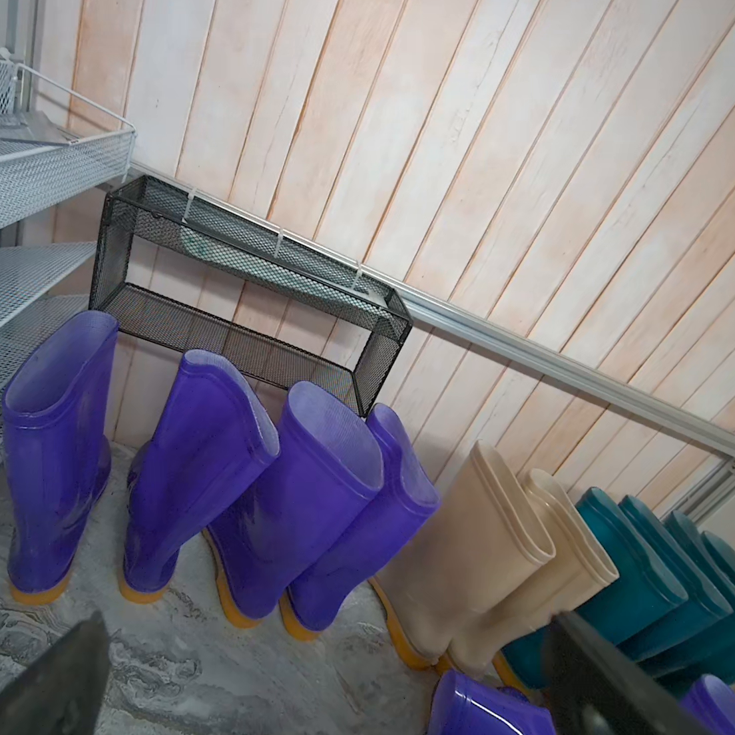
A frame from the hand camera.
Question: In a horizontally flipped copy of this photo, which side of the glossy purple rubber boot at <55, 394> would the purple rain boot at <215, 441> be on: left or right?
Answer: left

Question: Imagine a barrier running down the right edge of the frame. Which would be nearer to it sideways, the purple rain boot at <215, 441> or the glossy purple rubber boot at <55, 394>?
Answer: the purple rain boot

